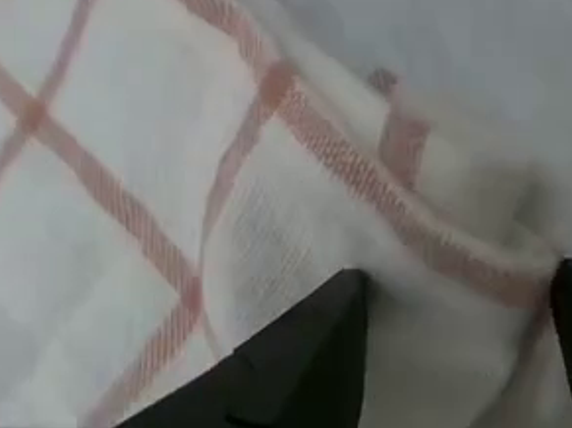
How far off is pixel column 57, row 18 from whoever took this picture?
16cm
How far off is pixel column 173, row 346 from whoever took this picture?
13cm
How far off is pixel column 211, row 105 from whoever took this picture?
13cm
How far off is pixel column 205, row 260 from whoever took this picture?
12cm
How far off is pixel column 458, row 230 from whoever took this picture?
10cm
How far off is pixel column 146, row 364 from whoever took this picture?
13cm
